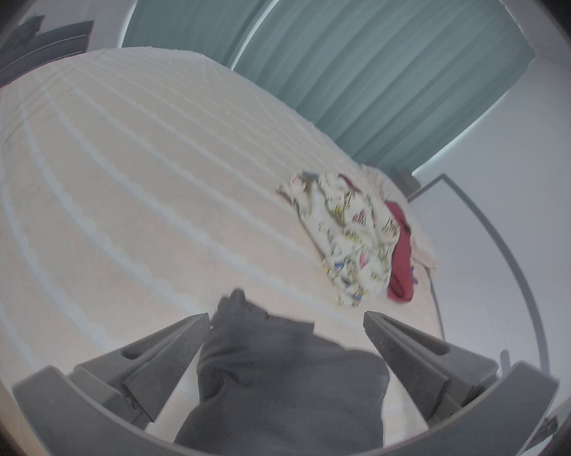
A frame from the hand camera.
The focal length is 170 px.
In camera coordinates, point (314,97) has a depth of 112.4 centimeters.
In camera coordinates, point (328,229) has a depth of 32.7 centimeters.
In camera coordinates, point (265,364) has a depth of 13.8 centimeters.
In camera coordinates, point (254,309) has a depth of 18.2 centimeters.
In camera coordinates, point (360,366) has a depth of 19.6 centimeters.
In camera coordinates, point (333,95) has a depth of 108.5 centimeters.
